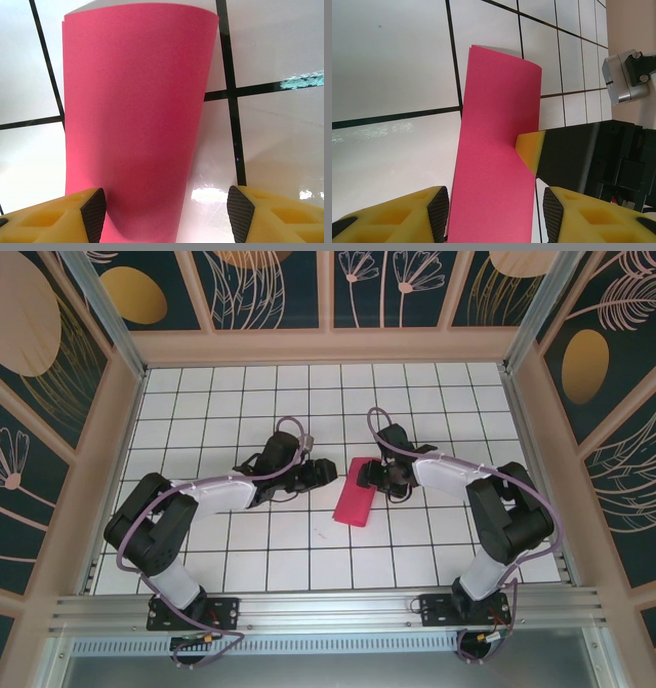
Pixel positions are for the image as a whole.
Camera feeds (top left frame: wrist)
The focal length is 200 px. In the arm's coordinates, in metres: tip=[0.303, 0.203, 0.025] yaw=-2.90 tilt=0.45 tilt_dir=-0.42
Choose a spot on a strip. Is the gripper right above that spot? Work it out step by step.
Strip: pixel (137, 111)
Where the gripper would land: (170, 190)
Gap right in the image ≈ -0.015 m
Gap up in the image ≈ 0.040 m
Image right, in the arm's axes = (cos(yaw), sin(yaw)) = (cos(-2.90), sin(-2.90)) = (-0.971, -0.239)
Image up, in the arm's axes = (-sin(yaw), cos(yaw)) = (0.239, -0.971)
Move = gap right × image right + gap up × image up = -0.015 × (-0.971, -0.239) + 0.040 × (0.239, -0.971) = (0.024, -0.035) m
Target = tip + move = (0.303, 0.203) + (0.024, -0.035) = (0.327, 0.168) m
Distance to move = √(0.024² + (-0.035)²) = 0.042 m
Lined up (within 0.02 m)? 0.042 ≥ 0.02, so no
